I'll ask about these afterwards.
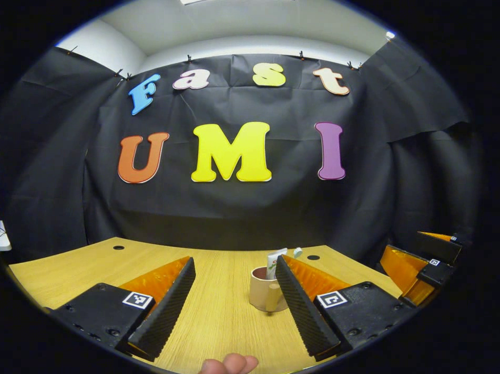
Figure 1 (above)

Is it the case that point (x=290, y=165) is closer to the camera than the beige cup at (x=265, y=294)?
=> No.
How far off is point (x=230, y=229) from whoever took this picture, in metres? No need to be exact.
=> 0.56 m.
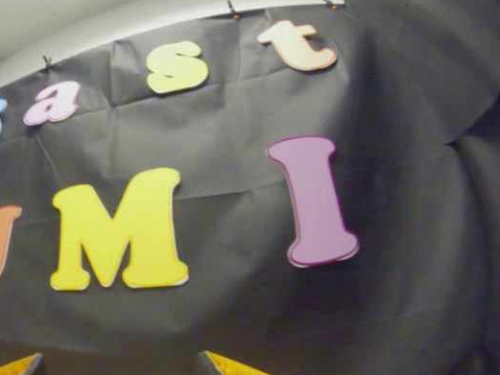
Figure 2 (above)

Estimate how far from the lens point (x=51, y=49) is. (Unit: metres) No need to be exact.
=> 1.75 m.
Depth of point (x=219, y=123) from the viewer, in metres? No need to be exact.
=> 0.83 m.
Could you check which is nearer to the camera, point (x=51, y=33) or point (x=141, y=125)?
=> Point (x=141, y=125).
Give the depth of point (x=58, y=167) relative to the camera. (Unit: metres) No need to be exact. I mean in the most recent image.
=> 0.82 m.
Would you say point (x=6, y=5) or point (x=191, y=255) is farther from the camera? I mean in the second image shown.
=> Point (x=6, y=5).
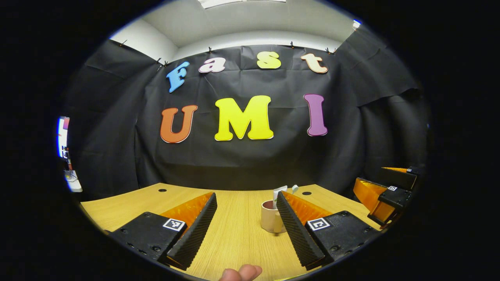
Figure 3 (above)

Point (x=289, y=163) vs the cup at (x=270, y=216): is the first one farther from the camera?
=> Yes.
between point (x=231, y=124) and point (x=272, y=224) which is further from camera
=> Point (x=231, y=124).
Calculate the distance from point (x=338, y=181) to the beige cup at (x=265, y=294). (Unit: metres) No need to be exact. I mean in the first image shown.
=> 0.50 m.
